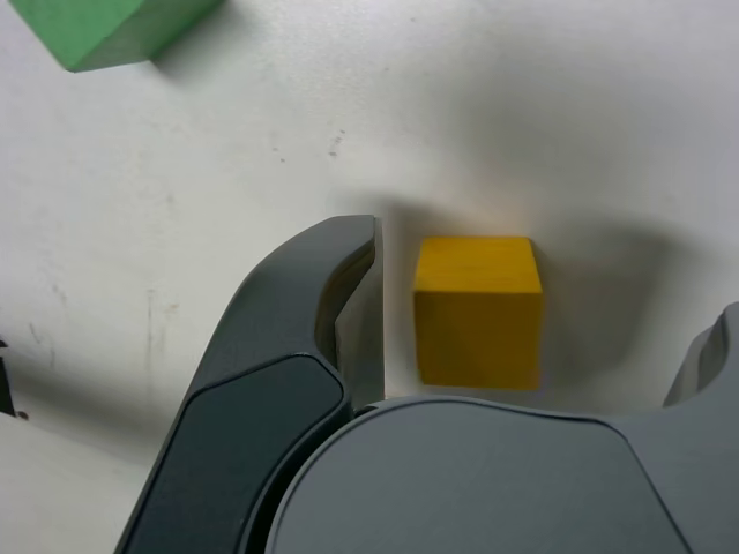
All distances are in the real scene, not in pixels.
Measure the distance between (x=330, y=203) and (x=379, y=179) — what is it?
22mm

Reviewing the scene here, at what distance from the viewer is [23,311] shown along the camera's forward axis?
24.0cm

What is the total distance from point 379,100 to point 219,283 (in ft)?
0.357

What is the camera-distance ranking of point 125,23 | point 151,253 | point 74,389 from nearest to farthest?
point 125,23 → point 151,253 → point 74,389

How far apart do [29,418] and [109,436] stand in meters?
0.056

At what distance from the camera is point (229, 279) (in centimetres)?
20.4

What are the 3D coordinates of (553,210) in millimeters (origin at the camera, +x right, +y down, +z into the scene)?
(67, -24, 159)

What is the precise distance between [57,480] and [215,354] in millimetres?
344

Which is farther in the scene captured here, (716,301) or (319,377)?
(716,301)

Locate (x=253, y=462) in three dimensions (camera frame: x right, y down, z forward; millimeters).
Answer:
(-15, 25, 61)

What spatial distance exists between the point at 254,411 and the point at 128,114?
0.152 meters

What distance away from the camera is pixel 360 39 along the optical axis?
143 millimetres

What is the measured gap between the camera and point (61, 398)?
0.274 metres

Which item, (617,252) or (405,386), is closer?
(617,252)

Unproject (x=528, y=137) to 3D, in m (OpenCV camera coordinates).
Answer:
(0.054, -0.046, 0.149)

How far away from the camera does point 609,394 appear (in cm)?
19.6

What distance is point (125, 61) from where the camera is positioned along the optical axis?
145 mm

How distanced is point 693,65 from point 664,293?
0.079 m

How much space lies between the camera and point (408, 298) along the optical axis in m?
0.190

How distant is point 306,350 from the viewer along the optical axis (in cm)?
7.5

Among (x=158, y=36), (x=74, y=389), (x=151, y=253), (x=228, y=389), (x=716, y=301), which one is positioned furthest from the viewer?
(x=74, y=389)

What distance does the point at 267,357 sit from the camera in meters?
0.075

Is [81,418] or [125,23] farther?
[81,418]
